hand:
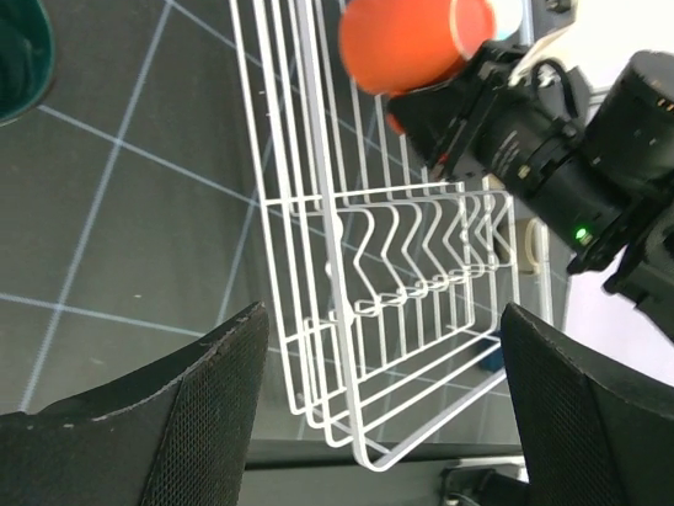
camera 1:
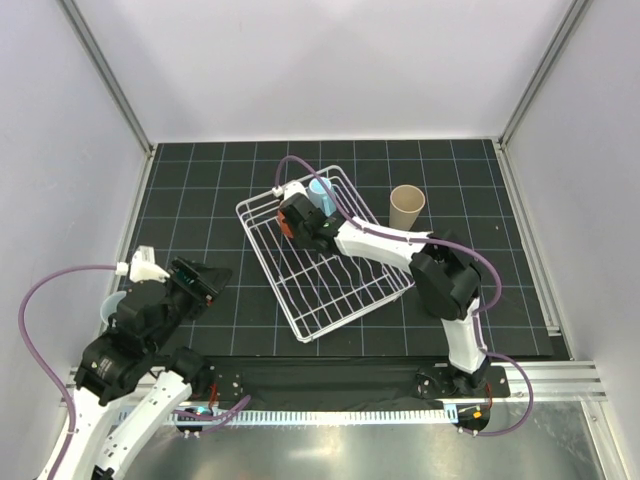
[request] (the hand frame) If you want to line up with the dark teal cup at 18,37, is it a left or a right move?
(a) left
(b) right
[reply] a
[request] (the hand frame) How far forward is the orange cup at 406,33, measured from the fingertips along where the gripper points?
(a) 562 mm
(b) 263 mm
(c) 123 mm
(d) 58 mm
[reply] b
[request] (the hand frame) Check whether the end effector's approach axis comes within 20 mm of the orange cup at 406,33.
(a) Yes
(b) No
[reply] b
